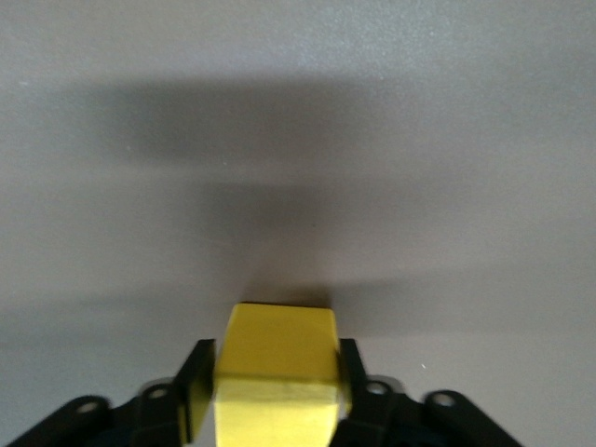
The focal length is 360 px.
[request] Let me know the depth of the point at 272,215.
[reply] ~16.0 centimeters.
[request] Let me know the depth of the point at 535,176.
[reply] ~15.0 centimeters.
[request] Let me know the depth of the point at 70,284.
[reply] ~17.5 centimeters.
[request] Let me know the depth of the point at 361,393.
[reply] ~11.3 centimeters.
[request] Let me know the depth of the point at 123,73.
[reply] ~14.0 centimeters.
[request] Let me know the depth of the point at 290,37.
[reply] ~13.4 centimeters.
